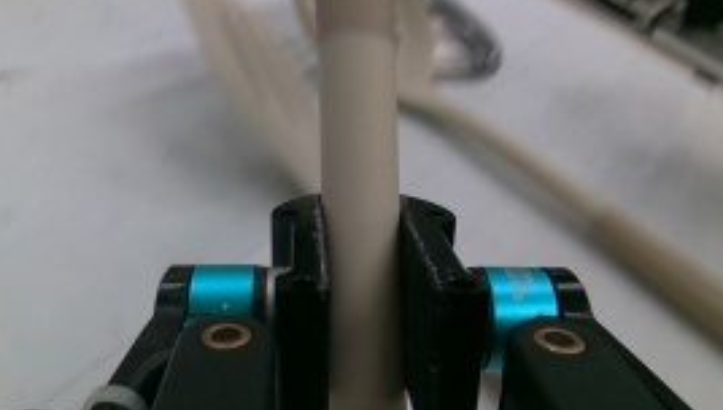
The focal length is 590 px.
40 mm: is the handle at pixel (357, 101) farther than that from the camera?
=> Yes
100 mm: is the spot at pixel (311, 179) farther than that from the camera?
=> Yes
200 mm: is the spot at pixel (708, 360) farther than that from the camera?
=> Yes
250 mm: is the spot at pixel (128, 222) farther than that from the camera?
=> No
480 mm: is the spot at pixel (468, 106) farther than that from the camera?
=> No
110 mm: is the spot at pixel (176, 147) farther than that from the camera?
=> Yes
